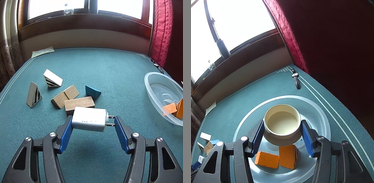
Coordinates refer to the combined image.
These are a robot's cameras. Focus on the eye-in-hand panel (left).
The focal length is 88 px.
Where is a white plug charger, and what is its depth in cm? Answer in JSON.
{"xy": [89, 121], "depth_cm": 10.4}
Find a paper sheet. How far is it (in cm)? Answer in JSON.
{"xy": [42, 52], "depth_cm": 41.9}
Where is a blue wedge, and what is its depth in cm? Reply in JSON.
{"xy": [93, 93], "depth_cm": 19.7}
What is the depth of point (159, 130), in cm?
14.6
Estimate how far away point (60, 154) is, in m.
0.11
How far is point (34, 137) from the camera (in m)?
0.12
